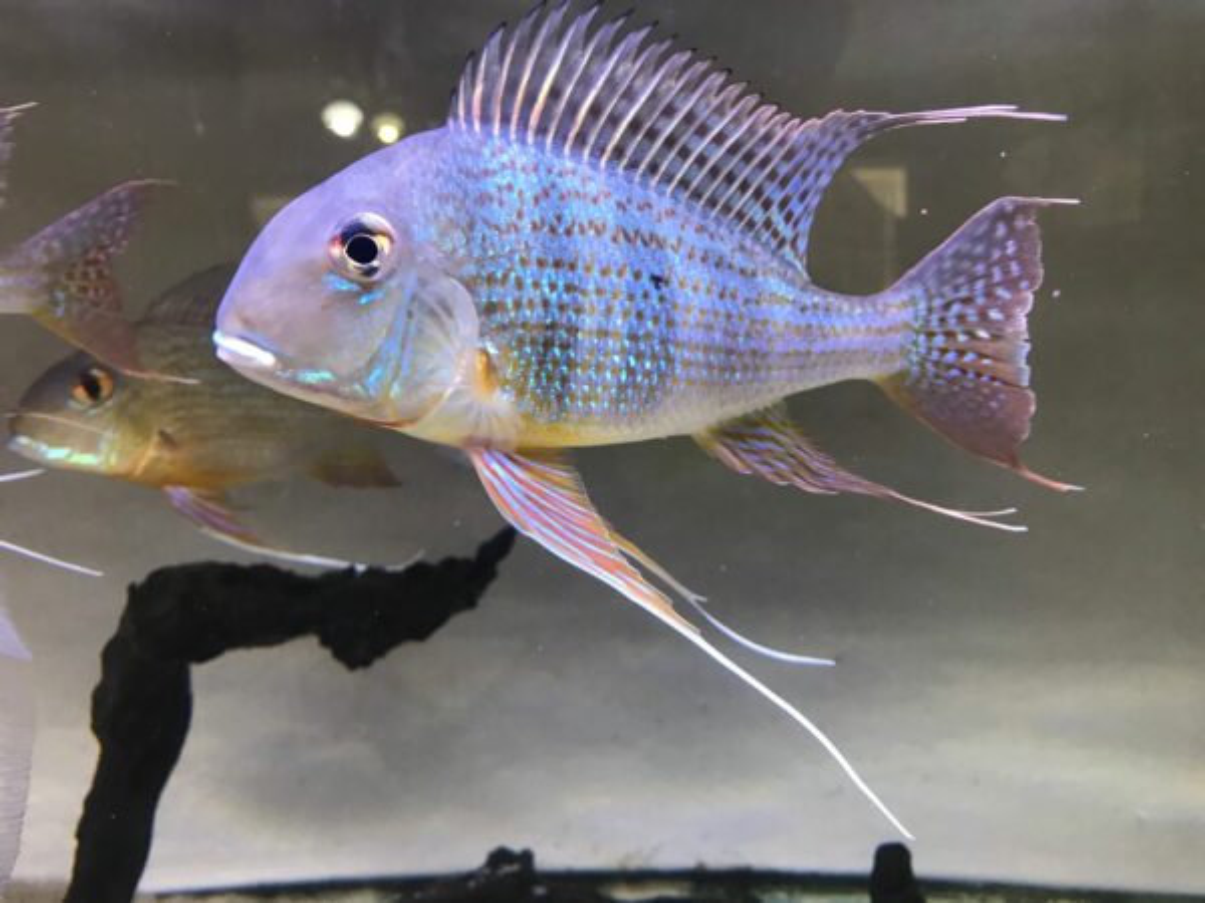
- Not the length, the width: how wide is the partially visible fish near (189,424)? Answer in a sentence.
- I'd estimate 6.3 cm.
